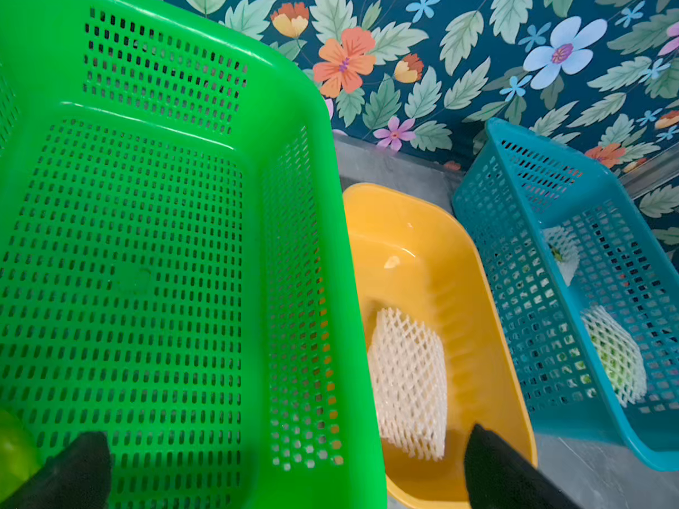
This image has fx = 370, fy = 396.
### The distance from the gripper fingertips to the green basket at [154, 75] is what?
315 millimeters

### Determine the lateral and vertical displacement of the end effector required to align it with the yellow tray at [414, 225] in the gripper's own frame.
right: 127 millimeters / down: 80 millimeters

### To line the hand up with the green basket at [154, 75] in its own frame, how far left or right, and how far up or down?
left: 120 millimeters / up: 60 millimeters

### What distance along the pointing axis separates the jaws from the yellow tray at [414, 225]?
297 millimeters

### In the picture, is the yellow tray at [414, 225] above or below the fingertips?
above

